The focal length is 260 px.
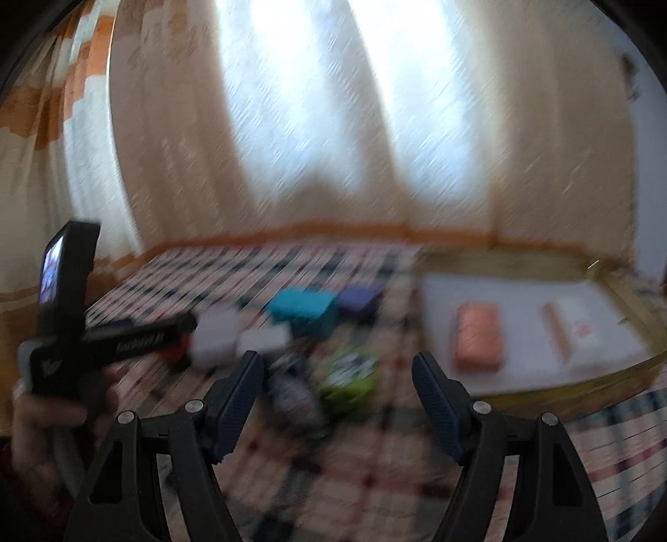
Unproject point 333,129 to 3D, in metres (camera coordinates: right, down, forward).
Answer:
(-0.005, -0.242, 0.340)

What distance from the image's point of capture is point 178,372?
0.712 ft

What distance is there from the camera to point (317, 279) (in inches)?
13.84

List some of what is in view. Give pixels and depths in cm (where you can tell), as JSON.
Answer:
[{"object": "thin wooden stick", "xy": [557, 332]}, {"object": "orange flat block", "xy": [478, 340], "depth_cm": 18.2}, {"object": "gold-rimmed tray", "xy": [625, 288]}]

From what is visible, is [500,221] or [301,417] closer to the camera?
[301,417]

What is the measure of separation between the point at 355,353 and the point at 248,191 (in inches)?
14.86

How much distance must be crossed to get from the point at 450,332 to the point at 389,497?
15.4cm

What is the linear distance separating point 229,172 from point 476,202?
42.5 cm

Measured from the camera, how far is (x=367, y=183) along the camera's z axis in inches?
14.55

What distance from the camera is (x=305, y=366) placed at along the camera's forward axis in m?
0.186

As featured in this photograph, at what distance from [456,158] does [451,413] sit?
13.59 inches

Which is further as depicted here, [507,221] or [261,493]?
[507,221]

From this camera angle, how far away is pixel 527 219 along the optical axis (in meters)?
0.311

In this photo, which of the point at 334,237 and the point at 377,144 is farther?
the point at 334,237

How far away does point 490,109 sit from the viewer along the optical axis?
0.823 feet

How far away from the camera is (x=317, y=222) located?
0.466 meters

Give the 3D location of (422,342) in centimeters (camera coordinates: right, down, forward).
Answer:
(7.9, 5.1, 22.5)

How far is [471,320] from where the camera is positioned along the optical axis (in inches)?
7.98
